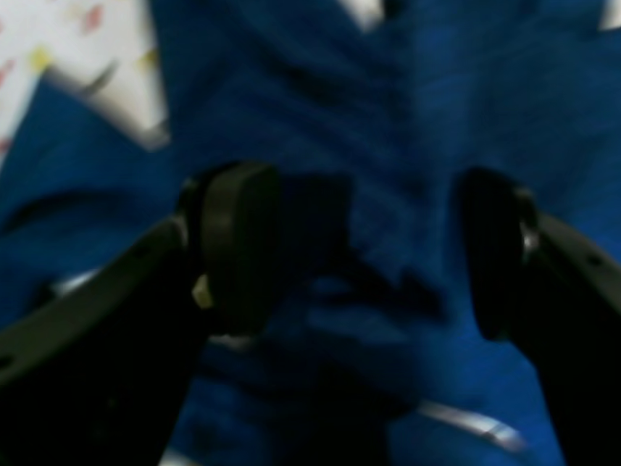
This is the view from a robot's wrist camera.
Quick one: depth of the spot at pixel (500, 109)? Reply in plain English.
The camera is 5 inches from the spot at pixel (500, 109).
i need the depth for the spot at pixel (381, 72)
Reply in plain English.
5 inches or so.
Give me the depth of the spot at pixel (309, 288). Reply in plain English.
6 inches.
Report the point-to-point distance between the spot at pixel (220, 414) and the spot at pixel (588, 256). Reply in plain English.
Best guess: 6 inches.
